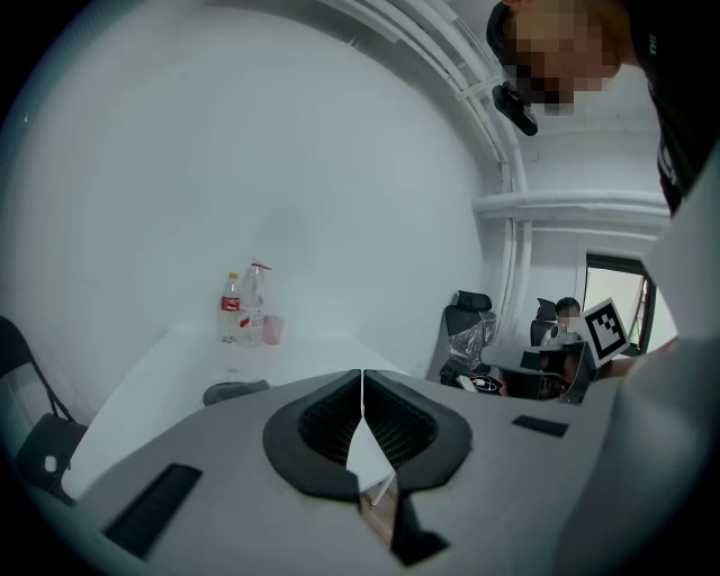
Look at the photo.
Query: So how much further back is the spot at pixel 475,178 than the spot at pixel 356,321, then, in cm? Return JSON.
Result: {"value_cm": 65.1}
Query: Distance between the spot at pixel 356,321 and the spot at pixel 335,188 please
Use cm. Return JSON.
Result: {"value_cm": 64.0}
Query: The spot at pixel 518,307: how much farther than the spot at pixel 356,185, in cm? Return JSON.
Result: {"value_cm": 58.3}
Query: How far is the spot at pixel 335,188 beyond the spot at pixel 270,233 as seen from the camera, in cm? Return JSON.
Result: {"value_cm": 11.4}
